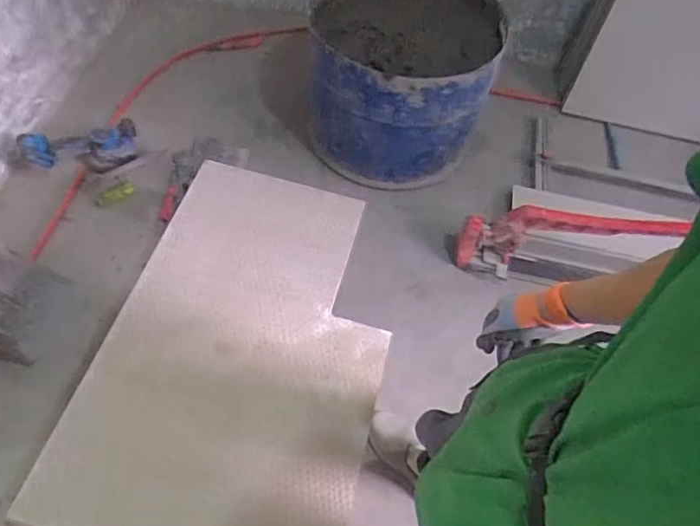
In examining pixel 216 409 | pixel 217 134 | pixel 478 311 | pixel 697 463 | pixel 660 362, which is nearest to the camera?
pixel 697 463

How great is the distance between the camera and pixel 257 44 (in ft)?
6.331

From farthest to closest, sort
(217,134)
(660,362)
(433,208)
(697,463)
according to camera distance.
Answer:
(217,134) → (433,208) → (660,362) → (697,463)

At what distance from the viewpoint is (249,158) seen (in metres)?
1.725

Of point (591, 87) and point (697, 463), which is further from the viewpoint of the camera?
point (591, 87)

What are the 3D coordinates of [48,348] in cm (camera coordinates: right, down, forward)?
(-74.7, 21.1, 139.3)

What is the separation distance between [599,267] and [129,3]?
1.820 metres

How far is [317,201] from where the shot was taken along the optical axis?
1.256 metres

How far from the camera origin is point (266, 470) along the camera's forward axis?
3.196ft

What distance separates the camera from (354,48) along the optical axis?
62.62 inches

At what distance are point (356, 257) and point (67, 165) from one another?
89.7 cm

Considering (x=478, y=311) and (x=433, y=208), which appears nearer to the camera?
(x=478, y=311)

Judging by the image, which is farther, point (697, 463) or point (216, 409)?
point (216, 409)

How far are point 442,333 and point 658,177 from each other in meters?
0.867

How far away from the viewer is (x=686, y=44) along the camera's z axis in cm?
166.1

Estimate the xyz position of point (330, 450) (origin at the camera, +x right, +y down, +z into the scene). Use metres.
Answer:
(-0.035, 0.324, 0.998)

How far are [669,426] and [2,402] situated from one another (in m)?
1.450

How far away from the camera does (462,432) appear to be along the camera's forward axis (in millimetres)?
613

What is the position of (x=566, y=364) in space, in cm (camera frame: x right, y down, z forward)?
(20.6, 9.5, 54.3)

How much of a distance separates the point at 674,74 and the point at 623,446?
1786 millimetres

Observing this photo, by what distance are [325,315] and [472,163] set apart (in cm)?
87.7

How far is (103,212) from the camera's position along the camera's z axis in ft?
5.087

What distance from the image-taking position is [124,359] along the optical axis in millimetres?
1022
